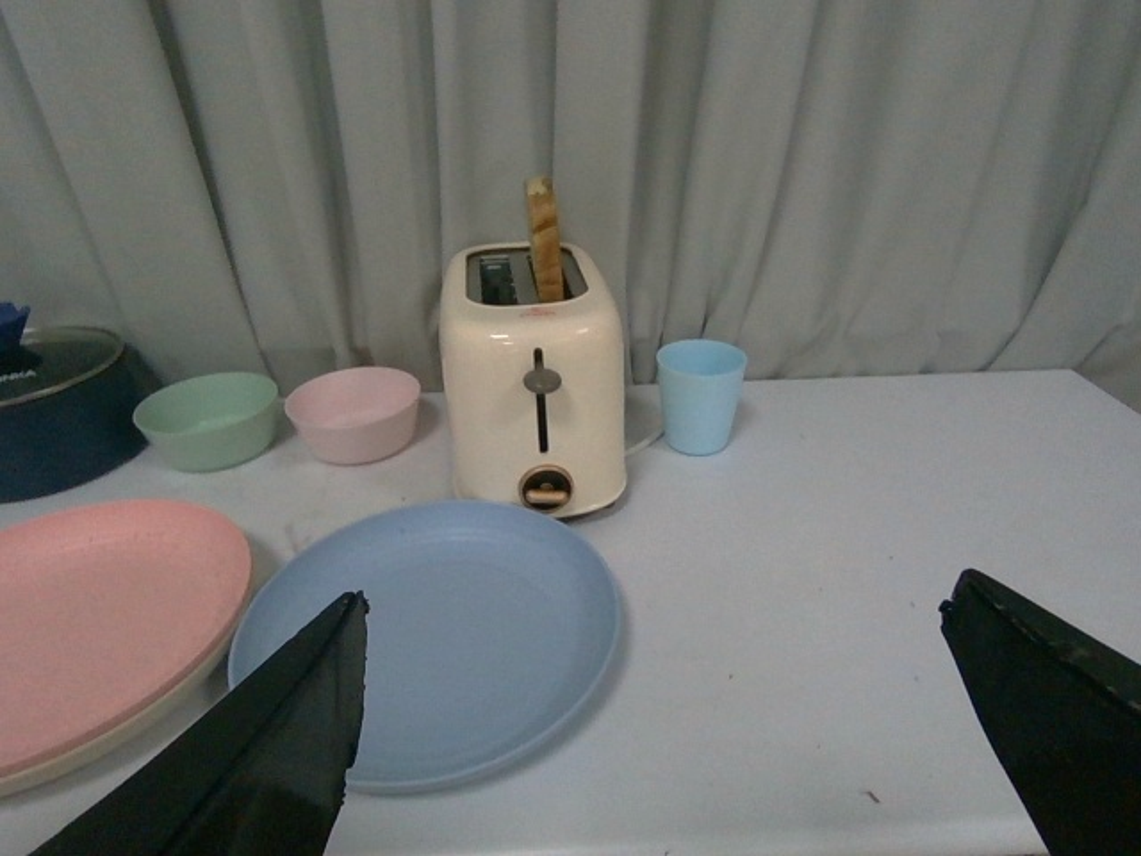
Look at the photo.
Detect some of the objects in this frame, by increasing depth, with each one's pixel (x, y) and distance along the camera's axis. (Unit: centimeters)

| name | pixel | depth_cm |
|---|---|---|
| blue plate | [491, 625] | 45.4 |
| cream toaster | [533, 389] | 45.9 |
| pink plate | [111, 610] | 46.6 |
| bread slice | [544, 236] | 52.2 |
| dark blue pot | [68, 396] | 58.0 |
| light blue cup | [701, 380] | 59.0 |
| gray curtain | [287, 189] | 60.0 |
| green bowl | [214, 421] | 68.8 |
| pink bowl | [357, 414] | 69.1 |

